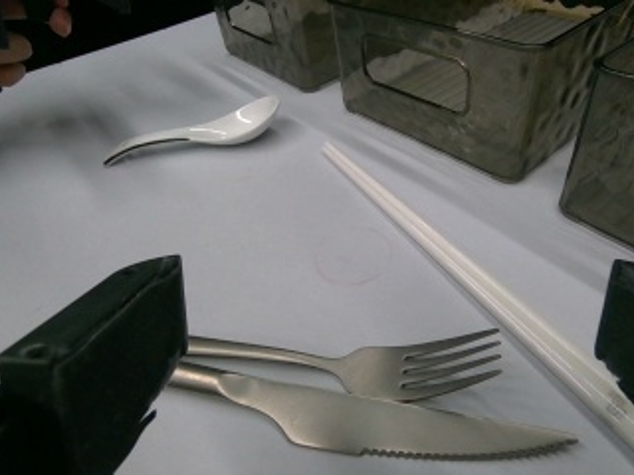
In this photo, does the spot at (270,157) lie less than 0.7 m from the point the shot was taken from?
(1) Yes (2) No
1
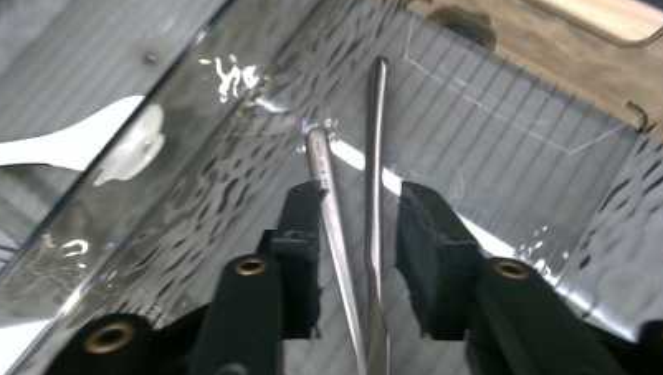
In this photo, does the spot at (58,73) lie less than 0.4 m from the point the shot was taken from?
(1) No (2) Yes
2
